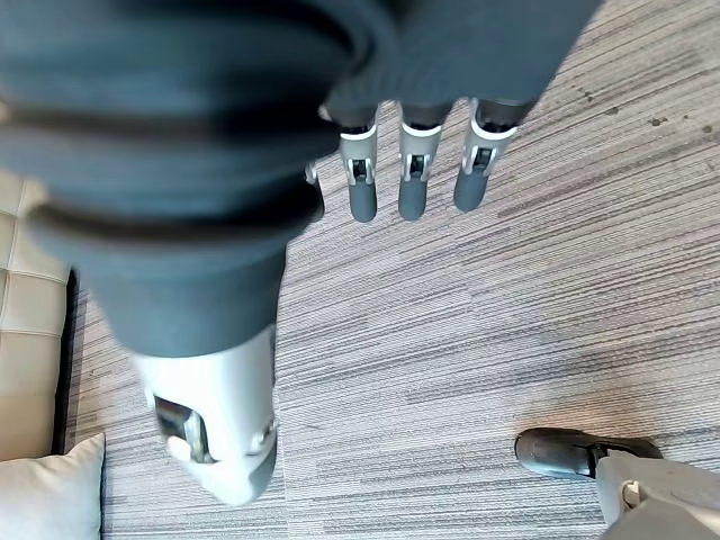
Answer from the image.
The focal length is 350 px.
[request] What's the camera's distance to pixel <368, 236>?
[reply] about 28.7 inches
[request] Which of pixel <335, 456> and pixel <664, 484> is at the front, depth-wise?
[reply] pixel <664, 484>
[request] From where this photo was taken, how far away is pixel <576, 386>?
[reply] about 20.9 inches
[request] Compared with pixel <258, 392>, is pixel <285, 336> farther from the camera? Reply YES or NO.
[reply] YES
[request] How far are pixel <258, 392> and pixel <335, 456> from each other?
[reply] about 26.5 inches
[request] What depth does the camera see pixel <561, 377> at?
[reply] about 21.3 inches
[request] If you stretched a string from pixel <368, 236> straight to pixel <664, 484>, how long would it be?
[reply] about 22.0 inches
